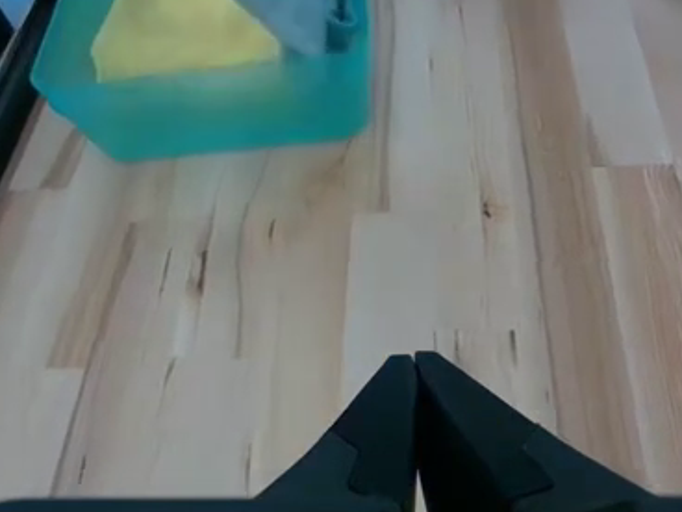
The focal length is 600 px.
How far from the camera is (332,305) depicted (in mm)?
303

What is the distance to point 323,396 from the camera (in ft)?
0.91

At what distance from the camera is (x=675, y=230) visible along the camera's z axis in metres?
0.30

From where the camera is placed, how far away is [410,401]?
8.2cm

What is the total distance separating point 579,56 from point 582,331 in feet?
0.62

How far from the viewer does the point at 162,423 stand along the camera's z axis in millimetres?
281

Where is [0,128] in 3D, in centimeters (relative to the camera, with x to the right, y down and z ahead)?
(-21.6, -8.1, 38.7)

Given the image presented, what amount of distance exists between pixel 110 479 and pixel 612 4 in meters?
0.41

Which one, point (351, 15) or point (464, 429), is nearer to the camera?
point (464, 429)

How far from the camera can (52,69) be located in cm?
35.2

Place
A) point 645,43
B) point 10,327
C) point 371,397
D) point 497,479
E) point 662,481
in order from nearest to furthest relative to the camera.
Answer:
point 497,479
point 371,397
point 662,481
point 10,327
point 645,43

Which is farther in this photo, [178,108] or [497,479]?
[178,108]

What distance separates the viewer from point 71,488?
0.27m

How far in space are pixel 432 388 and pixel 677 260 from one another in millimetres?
255

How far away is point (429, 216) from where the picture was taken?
0.32 m

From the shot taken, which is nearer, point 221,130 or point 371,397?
point 371,397

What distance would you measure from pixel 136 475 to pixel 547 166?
10.34 inches

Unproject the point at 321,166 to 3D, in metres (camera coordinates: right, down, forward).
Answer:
(-0.011, -0.052, 0.353)

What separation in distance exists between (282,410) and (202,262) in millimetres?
97

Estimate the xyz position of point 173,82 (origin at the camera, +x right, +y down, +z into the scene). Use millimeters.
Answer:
(-89, -92, 323)

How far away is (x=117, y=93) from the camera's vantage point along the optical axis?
0.33 metres

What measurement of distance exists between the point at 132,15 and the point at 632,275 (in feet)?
1.17

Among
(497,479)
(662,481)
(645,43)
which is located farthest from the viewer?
(645,43)
